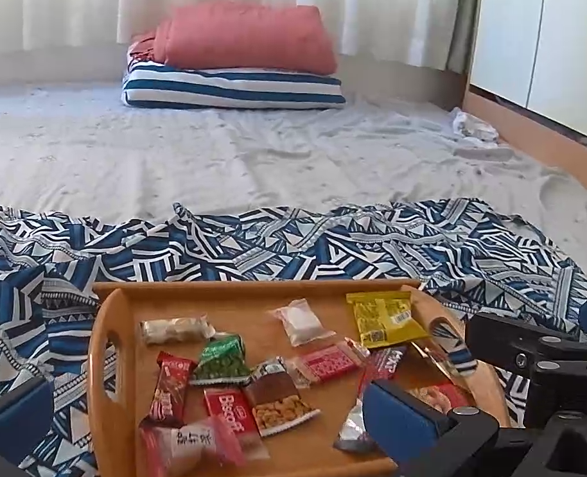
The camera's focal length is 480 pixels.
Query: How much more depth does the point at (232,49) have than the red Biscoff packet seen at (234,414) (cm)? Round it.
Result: 94cm
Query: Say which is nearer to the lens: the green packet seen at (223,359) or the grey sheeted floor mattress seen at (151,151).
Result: The green packet
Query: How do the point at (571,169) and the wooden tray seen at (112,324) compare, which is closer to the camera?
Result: The wooden tray seen at (112,324)
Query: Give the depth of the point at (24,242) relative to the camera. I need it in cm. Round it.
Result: 53cm
